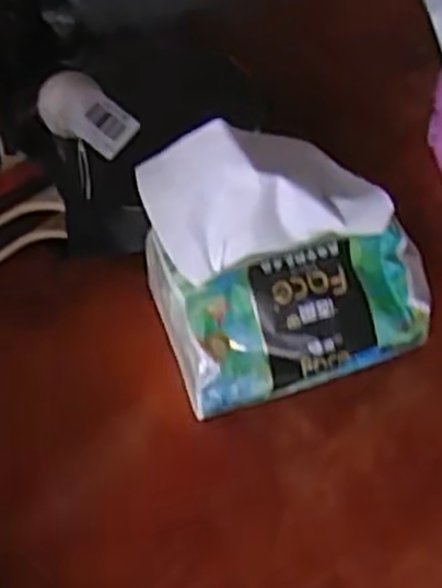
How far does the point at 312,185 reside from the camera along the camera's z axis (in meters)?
0.450

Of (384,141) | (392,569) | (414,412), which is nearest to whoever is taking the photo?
(392,569)

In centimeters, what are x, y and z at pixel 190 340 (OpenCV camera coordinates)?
(-1.5, 2.3, 44.4)

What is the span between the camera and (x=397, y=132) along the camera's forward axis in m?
0.604

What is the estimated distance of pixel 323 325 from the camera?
452 mm

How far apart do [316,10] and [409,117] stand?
0.143 meters

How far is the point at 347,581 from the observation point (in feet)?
1.370

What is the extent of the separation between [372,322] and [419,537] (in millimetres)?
109

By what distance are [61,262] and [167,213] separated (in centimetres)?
11.7

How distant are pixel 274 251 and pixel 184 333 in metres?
0.062

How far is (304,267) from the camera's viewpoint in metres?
0.449

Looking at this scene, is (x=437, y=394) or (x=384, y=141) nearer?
(x=437, y=394)

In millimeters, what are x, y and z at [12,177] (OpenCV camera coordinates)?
(-122, -68, 512)

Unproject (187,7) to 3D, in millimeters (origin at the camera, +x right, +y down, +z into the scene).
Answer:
(-25, -216, 652)

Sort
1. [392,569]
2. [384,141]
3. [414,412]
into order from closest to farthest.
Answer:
[392,569] → [414,412] → [384,141]

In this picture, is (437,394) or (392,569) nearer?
(392,569)

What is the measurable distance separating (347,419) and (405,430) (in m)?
0.031

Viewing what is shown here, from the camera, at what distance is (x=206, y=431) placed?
18.07 inches

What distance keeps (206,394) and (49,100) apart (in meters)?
0.198

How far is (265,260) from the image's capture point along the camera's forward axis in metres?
0.444

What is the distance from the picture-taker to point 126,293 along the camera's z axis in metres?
0.512

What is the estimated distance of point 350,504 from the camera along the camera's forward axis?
44.0cm

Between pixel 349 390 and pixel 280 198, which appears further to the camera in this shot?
pixel 349 390
